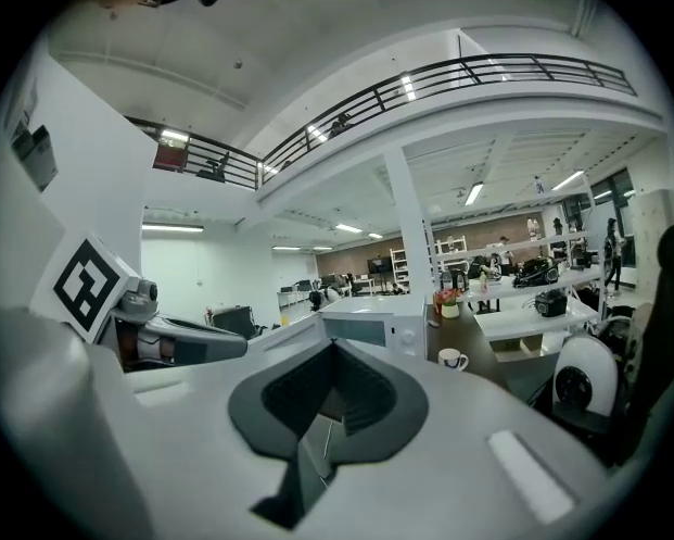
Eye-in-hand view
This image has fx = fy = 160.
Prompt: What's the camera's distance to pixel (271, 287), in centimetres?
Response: 404.1 cm

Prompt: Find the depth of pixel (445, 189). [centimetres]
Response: 281.5 cm

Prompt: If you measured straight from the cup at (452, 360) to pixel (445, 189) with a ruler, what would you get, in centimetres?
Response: 362.2 cm

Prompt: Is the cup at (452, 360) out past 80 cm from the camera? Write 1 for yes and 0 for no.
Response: 0

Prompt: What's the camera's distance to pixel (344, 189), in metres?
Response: 2.633 m

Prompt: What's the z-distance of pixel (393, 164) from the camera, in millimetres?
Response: 1386 mm

